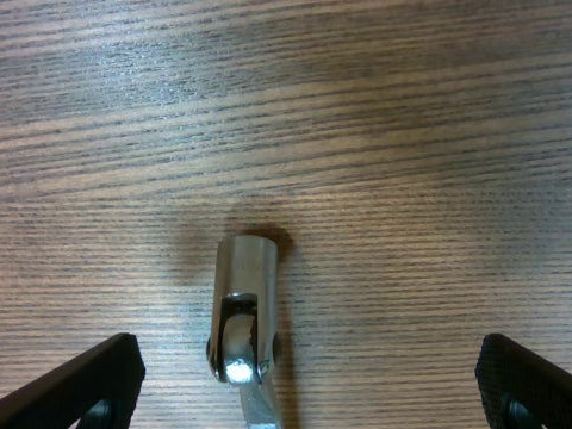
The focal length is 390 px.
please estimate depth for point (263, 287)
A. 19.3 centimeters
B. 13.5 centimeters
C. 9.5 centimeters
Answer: C
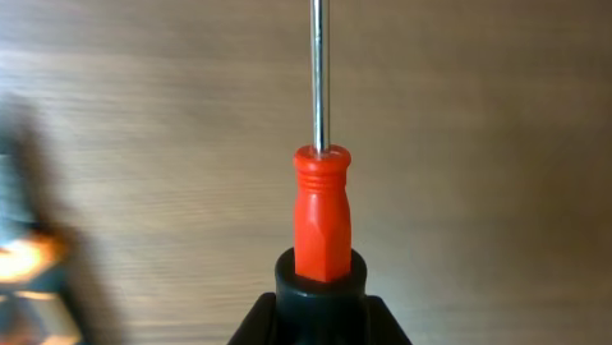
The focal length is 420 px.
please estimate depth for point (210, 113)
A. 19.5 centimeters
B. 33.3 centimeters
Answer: A
